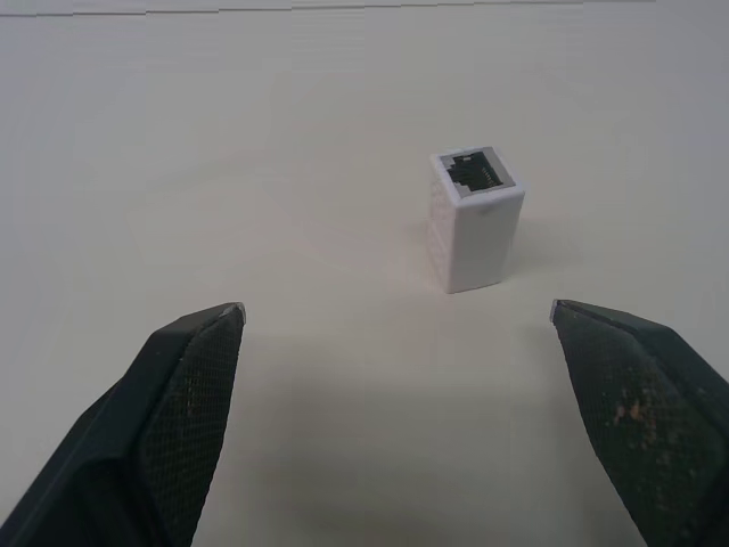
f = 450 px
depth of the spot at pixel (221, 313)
~90mm

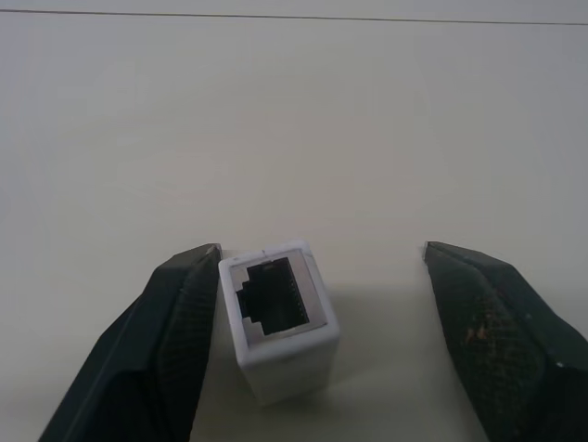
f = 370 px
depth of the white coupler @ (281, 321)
~80mm

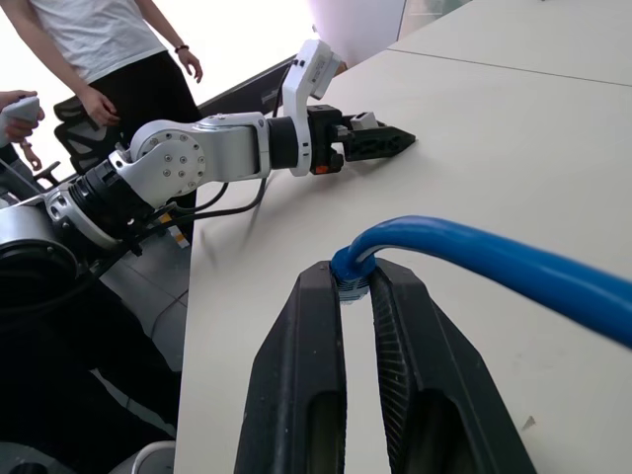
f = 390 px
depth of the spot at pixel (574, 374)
~160mm

